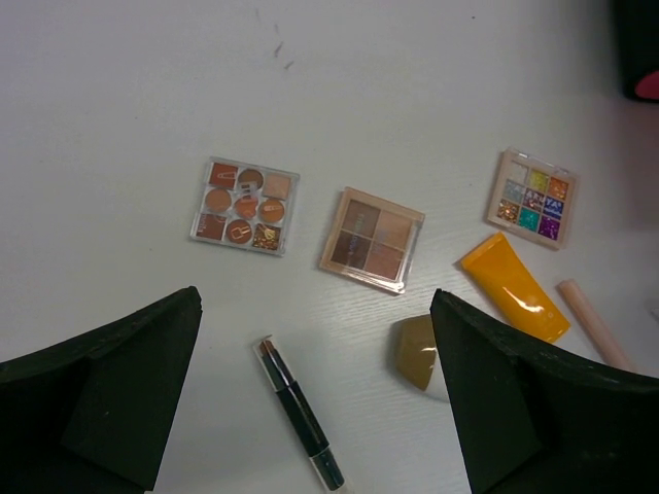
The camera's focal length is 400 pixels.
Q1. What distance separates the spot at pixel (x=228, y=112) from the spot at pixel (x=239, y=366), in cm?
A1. Roughly 19.9 cm.

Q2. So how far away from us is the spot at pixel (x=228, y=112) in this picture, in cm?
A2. The spot at pixel (x=228, y=112) sits about 32.6 cm away.

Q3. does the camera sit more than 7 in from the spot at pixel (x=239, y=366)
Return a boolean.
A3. true

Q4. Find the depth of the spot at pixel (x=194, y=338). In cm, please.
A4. Close to 14.5 cm.

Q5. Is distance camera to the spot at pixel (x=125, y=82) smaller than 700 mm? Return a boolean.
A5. true

